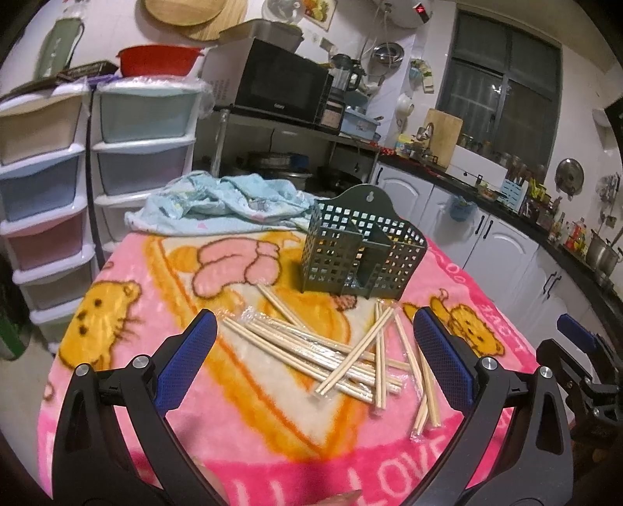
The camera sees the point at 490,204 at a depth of 1143 millimetres.
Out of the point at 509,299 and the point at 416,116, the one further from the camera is the point at 416,116.
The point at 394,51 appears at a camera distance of 1301 millimetres.
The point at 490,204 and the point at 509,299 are 641 millimetres apart.
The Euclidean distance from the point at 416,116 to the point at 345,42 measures 914 millimetres.
